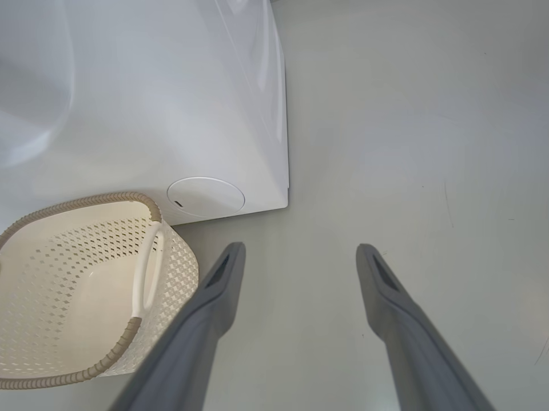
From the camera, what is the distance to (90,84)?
242 millimetres

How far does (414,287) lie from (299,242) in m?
0.161

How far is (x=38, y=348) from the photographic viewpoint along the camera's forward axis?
415mm

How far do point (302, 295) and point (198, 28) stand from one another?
311 millimetres

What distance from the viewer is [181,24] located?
0.202m

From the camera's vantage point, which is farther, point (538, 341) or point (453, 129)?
point (453, 129)

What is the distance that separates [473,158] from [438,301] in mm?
218

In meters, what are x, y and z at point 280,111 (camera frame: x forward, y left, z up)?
(0.458, -0.011, 0.155)

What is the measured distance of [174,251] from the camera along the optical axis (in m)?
0.352

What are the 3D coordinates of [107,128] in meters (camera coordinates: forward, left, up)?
(0.286, 0.168, 0.077)

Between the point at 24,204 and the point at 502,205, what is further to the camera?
the point at 24,204

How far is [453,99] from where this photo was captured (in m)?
0.443

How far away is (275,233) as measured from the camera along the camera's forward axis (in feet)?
1.387

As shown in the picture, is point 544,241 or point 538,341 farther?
point 544,241

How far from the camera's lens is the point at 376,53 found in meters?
0.555

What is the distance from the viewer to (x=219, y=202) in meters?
0.413

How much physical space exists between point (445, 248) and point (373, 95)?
30.7cm
